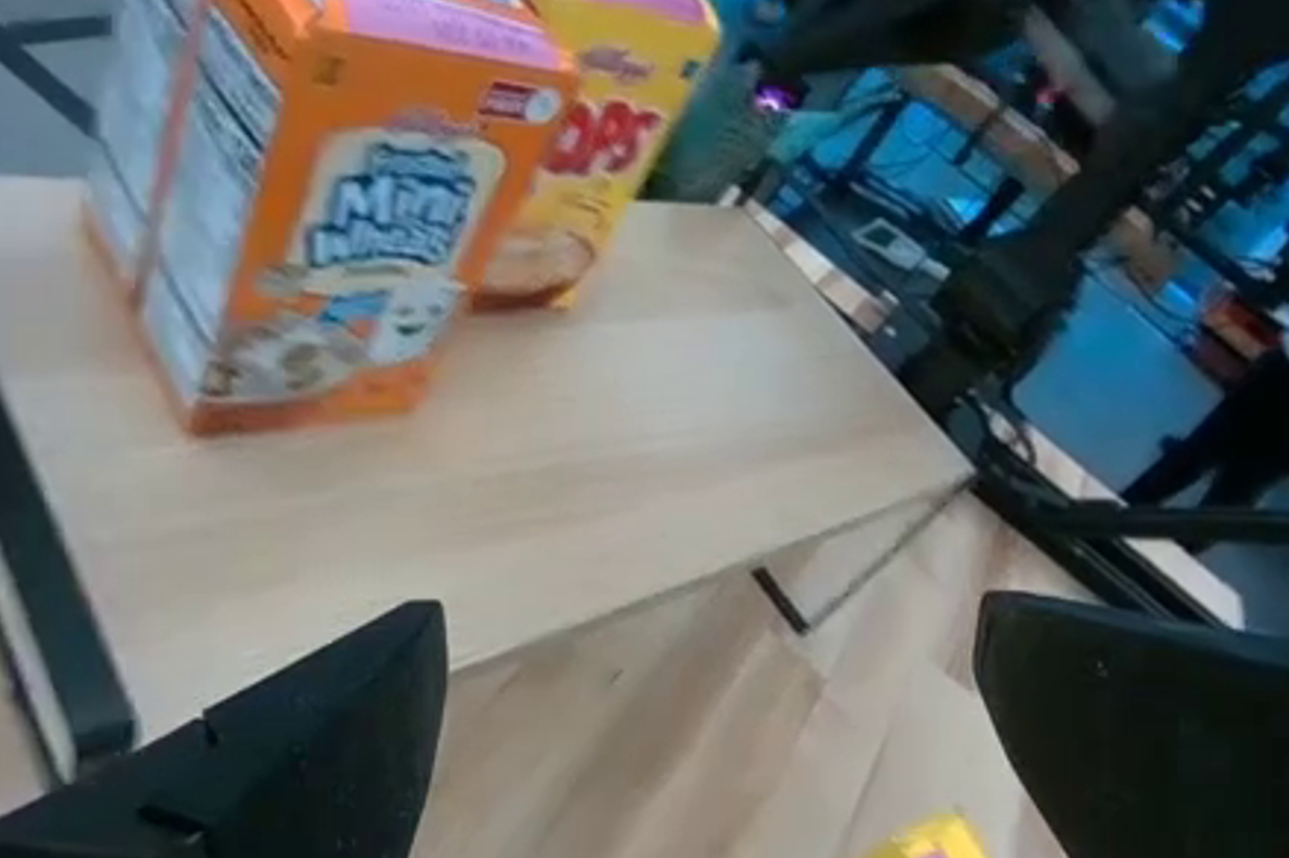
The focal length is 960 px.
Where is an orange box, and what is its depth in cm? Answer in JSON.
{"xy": [374, 89], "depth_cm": 19.8}
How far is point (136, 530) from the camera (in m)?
0.230
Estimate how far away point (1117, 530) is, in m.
0.733
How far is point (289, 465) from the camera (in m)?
0.265
